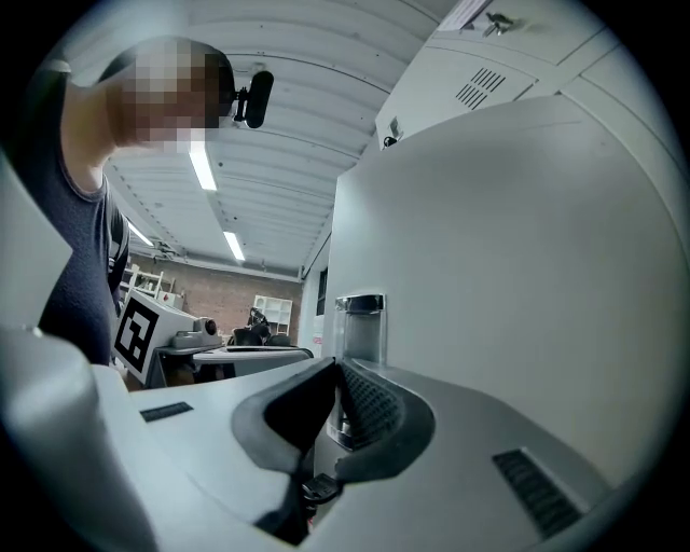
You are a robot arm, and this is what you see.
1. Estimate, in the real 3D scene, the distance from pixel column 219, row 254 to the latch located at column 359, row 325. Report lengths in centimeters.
481 cm
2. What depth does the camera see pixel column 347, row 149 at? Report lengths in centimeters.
143 cm
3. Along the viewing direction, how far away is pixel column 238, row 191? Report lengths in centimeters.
190 cm
